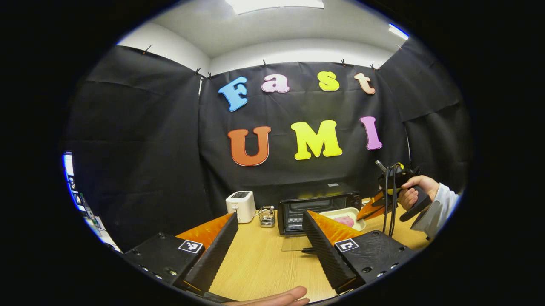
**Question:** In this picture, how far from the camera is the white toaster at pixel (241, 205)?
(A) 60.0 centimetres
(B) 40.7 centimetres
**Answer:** (A) 60.0 centimetres

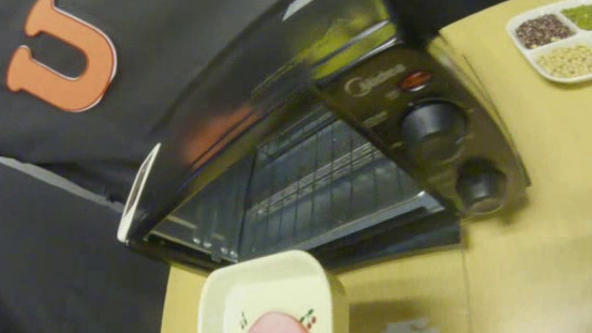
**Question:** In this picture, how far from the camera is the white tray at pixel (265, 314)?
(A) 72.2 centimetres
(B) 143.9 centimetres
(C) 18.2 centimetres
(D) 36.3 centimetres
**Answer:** (C) 18.2 centimetres

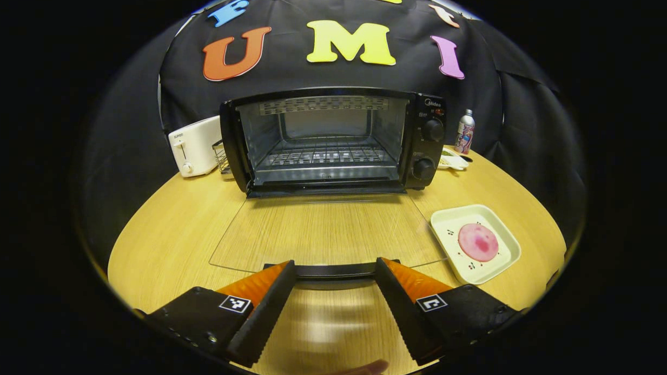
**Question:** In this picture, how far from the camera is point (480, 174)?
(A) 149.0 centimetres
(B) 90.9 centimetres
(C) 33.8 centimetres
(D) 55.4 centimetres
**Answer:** (C) 33.8 centimetres

